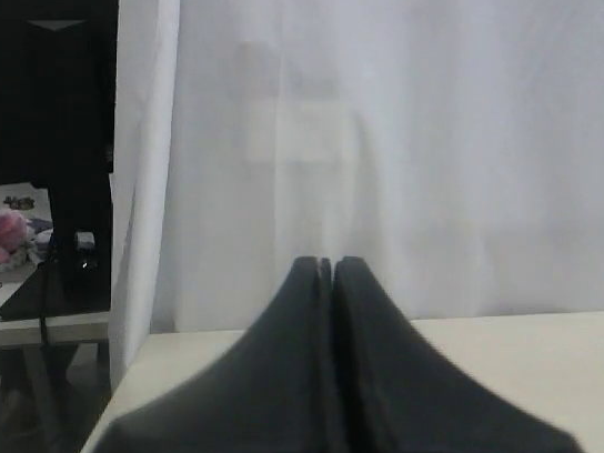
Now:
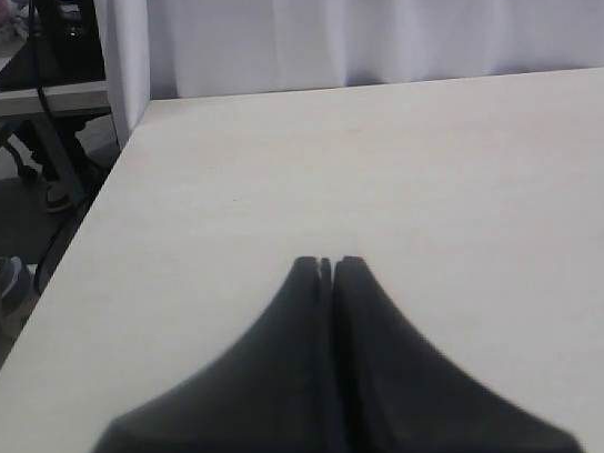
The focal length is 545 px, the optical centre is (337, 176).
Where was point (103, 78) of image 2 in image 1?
[108, 309]
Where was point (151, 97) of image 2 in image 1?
[150, 330]
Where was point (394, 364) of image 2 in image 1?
on the gripper
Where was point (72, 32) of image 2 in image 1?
[84, 263]
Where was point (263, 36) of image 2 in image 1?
[263, 275]
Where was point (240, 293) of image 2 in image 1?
out of view
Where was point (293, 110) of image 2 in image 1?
hidden
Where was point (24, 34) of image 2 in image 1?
[36, 260]
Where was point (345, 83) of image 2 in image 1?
hidden
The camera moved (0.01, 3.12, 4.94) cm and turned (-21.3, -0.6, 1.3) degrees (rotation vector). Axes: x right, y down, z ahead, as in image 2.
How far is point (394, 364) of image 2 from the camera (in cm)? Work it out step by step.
Same point in image 1: it moves with the camera, so can't triangulate
Depth ~ 7.5 cm
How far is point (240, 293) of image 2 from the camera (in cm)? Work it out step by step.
Same point in image 1: out of view, so can't triangulate
Depth ~ 39.1 cm
